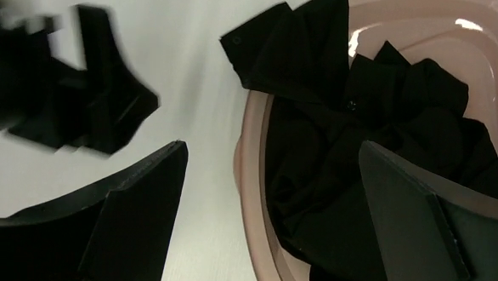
Query: How far does the hand have to reach forward to get level with the translucent pink oval plastic tub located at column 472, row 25? (Unit: cm)
Result: 25.7 cm.
Query: Give the lateral move that would center the gripper on the translucent pink oval plastic tub. (Unit: cm)
Result: 24.7 cm to the right.
